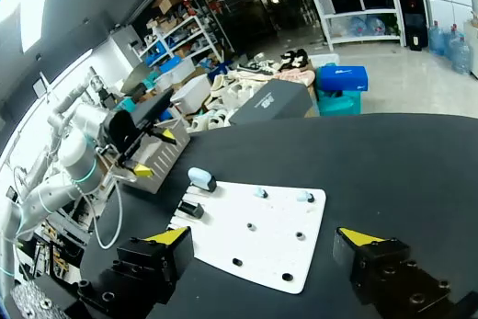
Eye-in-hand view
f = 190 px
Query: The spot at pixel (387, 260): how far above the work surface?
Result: 17.9 centimeters.
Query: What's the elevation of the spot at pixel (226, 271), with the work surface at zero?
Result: 0.0 centimeters.
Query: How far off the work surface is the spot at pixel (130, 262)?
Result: 22.2 centimeters.
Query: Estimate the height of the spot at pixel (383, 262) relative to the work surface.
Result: 18.0 centimeters.
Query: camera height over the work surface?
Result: 26.6 centimeters.
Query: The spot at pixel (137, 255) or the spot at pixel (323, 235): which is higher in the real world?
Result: The spot at pixel (137, 255).
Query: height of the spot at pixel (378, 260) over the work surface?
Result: 18.2 centimeters.
